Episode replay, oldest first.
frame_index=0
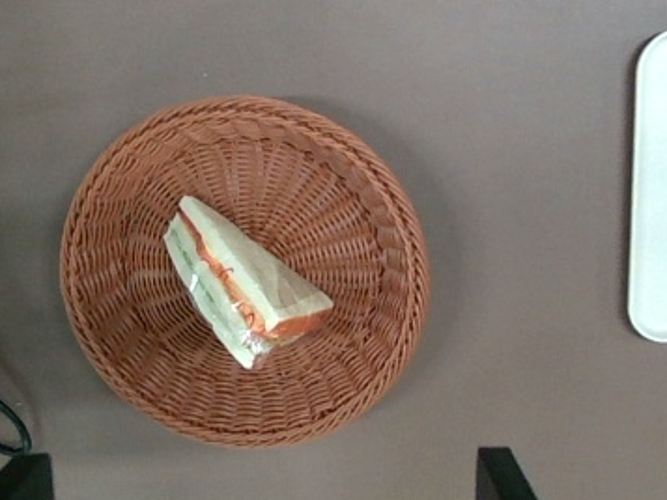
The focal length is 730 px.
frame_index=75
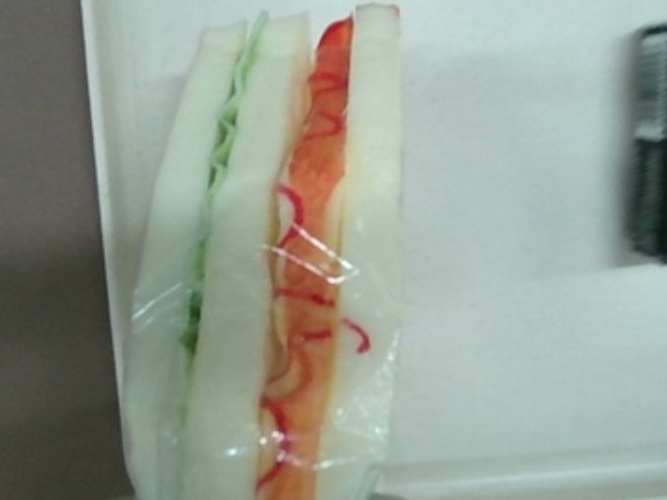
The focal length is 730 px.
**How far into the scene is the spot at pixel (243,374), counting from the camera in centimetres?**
12.4 centimeters

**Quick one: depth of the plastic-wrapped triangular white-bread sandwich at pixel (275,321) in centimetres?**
12.8 centimeters

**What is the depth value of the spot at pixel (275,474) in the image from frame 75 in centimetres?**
11.8 centimeters

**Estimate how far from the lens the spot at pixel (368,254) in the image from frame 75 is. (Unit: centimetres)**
13.5 centimeters

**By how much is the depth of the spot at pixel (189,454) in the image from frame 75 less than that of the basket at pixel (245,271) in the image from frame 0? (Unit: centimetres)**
41.0 centimeters

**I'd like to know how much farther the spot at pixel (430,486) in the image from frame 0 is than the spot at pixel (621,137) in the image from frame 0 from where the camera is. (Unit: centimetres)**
10.6 centimeters

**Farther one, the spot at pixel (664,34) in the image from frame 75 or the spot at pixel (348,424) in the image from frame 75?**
the spot at pixel (664,34) in the image from frame 75

